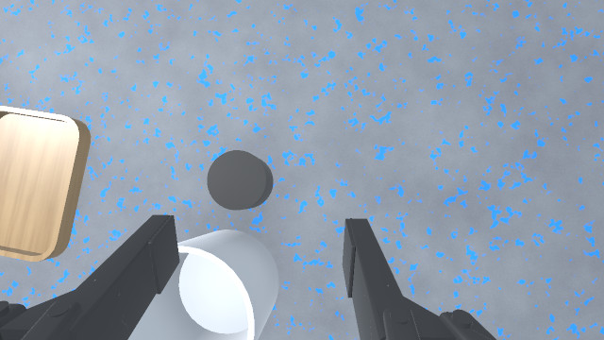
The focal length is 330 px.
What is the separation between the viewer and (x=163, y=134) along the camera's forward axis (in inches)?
9.80

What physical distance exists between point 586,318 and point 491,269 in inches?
2.65

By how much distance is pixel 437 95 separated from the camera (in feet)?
0.78

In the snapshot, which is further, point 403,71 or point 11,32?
point 11,32

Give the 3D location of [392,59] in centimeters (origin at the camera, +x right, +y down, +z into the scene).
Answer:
(6.7, -8.2, 24.1)

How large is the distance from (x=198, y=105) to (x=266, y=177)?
86mm

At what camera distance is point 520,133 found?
0.755ft

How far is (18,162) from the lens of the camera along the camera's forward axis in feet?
0.83

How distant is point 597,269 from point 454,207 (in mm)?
101

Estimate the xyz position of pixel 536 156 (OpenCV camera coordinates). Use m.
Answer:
(0.164, -0.010, 0.228)

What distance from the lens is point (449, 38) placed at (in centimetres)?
23.9

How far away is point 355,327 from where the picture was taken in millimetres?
227

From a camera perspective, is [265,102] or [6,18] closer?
[265,102]

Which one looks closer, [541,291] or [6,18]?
[541,291]

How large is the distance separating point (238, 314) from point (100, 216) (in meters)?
0.13

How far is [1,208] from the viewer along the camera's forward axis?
25.0 centimetres

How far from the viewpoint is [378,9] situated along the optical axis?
24.5cm
